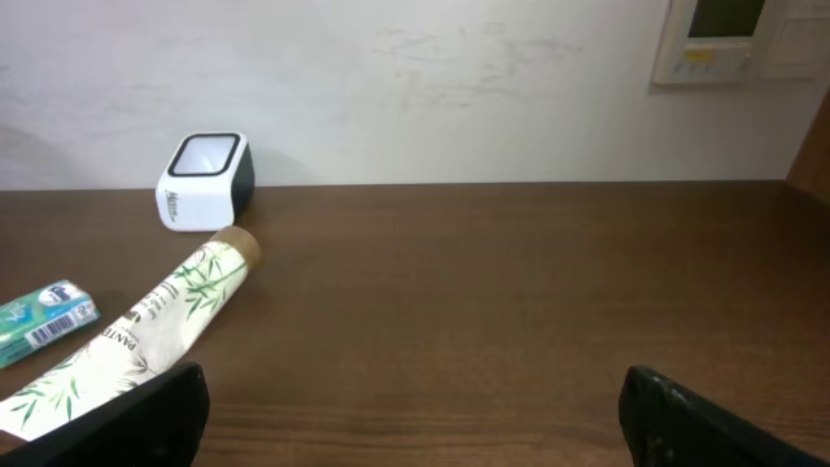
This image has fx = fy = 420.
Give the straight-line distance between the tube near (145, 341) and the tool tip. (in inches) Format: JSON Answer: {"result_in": 11.0}
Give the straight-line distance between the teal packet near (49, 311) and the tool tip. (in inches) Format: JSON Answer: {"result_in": 15.3}
